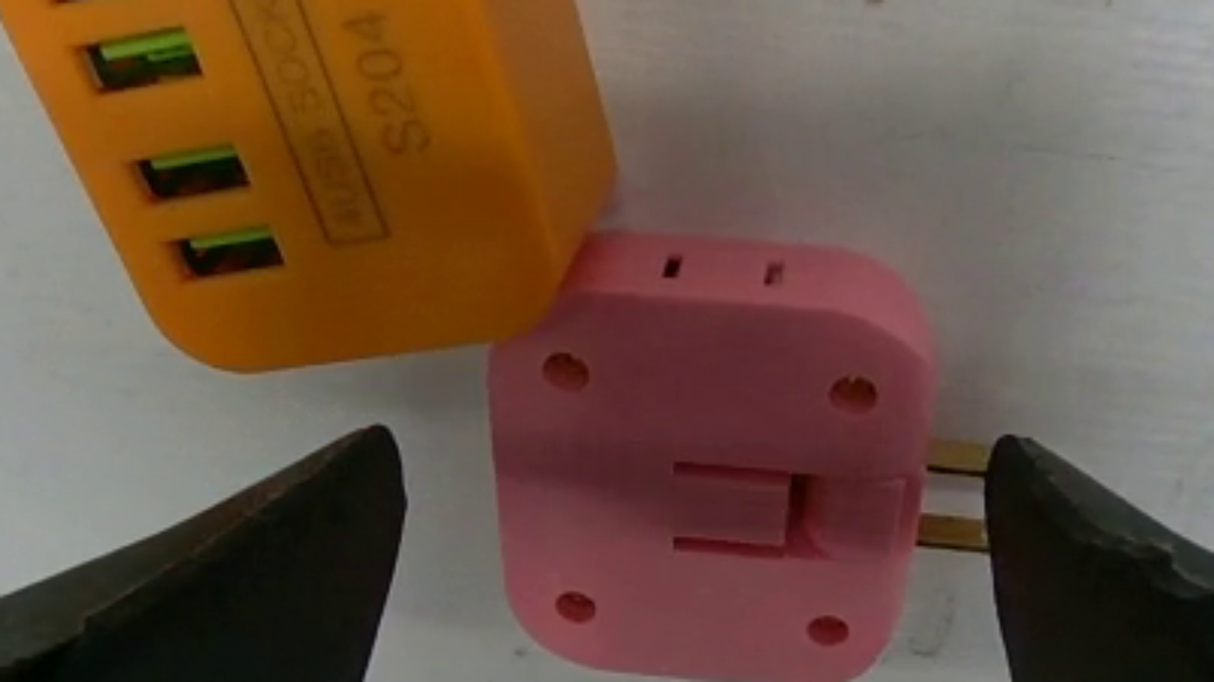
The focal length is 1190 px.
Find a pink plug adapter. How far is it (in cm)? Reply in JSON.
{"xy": [711, 420], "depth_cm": 15.0}
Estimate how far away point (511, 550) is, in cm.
16.5
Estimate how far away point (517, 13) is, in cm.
12.2
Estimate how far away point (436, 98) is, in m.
0.116
